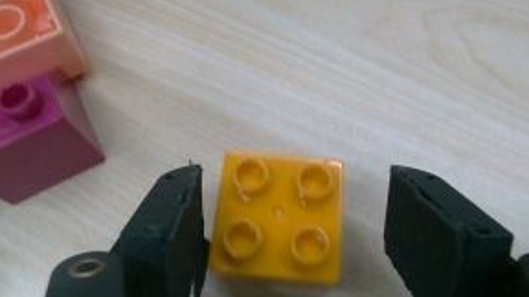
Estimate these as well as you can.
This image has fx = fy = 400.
the yellow brick breadth ... 0.033 m
the yellow brick or the table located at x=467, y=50 farther away ... the table
